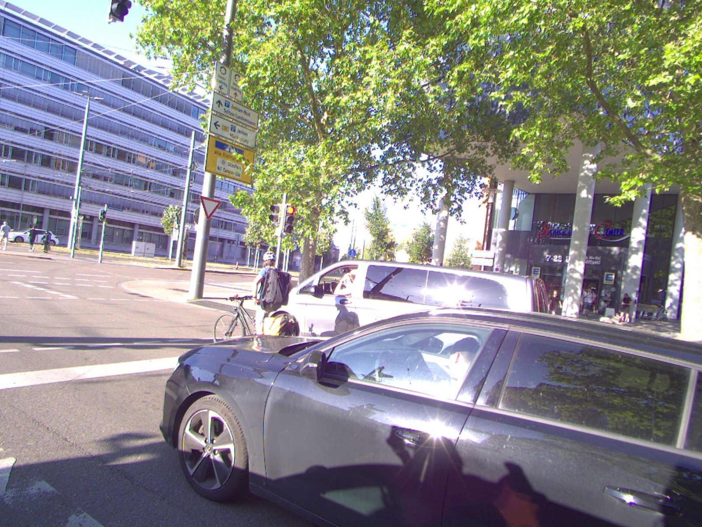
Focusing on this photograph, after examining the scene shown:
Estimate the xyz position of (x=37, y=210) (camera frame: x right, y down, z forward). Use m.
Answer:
(-39.51, -6.42, 53.39)

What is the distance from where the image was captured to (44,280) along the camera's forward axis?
14.6 meters

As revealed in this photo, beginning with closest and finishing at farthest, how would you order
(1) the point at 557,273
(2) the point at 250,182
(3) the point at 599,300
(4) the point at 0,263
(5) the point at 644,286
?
(2) the point at 250,182, (4) the point at 0,263, (3) the point at 599,300, (5) the point at 644,286, (1) the point at 557,273

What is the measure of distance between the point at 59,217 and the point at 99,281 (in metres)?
47.8

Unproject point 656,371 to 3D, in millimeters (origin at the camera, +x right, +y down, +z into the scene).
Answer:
(1333, 456, 1924)

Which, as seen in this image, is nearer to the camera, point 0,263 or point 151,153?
point 0,263

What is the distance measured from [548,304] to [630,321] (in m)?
25.4

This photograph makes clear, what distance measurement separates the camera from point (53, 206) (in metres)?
53.7

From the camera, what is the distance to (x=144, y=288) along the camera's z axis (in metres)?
16.6

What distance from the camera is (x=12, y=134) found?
49.9 metres

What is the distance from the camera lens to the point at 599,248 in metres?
31.9

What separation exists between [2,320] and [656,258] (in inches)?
1568

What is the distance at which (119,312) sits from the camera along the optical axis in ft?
33.2

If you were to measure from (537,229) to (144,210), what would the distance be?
5389 centimetres

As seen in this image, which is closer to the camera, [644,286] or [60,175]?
[644,286]

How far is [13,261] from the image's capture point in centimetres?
1995

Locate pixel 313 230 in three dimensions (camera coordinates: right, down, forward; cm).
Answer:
(-152, -128, 1764)

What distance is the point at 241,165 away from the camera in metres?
15.4

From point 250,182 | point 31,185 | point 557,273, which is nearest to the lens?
point 250,182

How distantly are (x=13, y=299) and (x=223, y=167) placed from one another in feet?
23.9

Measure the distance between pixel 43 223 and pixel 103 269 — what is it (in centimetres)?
4001

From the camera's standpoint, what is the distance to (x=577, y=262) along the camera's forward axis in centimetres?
2323
